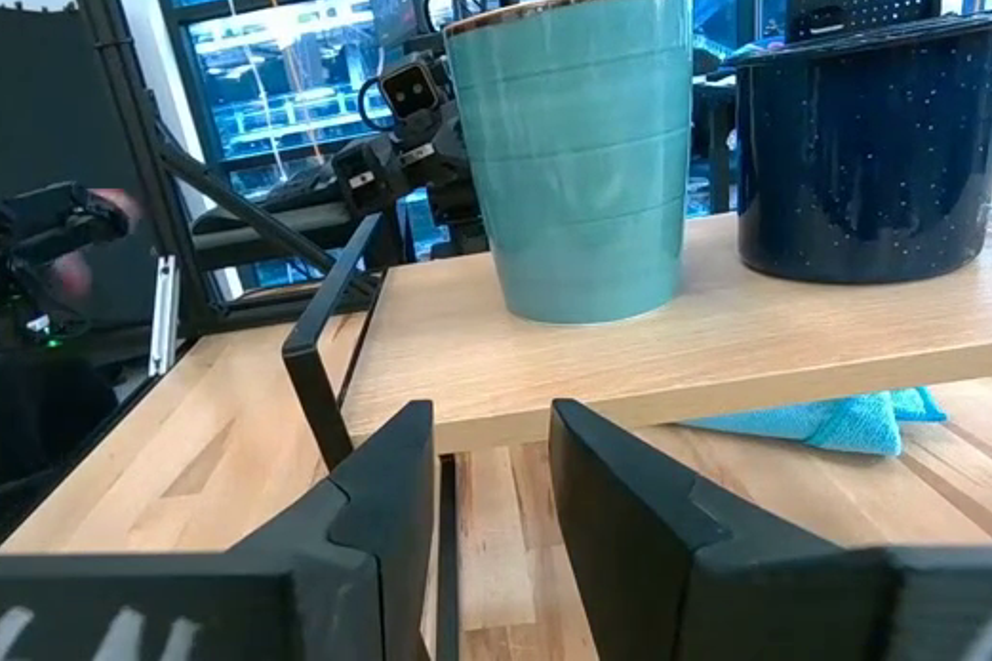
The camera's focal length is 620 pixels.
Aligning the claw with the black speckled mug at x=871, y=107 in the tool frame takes 137 mm to the right and 50 mm up.
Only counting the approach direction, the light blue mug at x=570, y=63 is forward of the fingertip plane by 126 mm.
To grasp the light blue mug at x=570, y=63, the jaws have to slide right.
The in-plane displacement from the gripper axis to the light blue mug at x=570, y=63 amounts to 32 mm to the right and 63 mm up.
